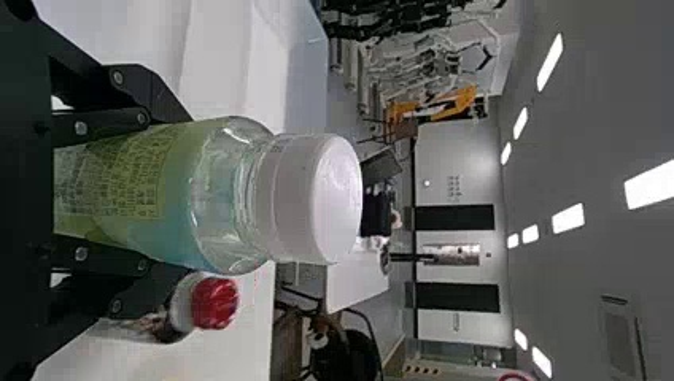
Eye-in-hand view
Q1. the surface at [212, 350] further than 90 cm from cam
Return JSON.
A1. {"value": false}

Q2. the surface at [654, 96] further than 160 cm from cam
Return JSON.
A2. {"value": true}

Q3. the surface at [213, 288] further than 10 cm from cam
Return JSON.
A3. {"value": true}

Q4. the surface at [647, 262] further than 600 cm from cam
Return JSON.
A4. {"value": false}

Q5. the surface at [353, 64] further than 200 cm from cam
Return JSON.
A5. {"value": true}

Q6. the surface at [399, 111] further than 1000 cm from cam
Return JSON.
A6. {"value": false}

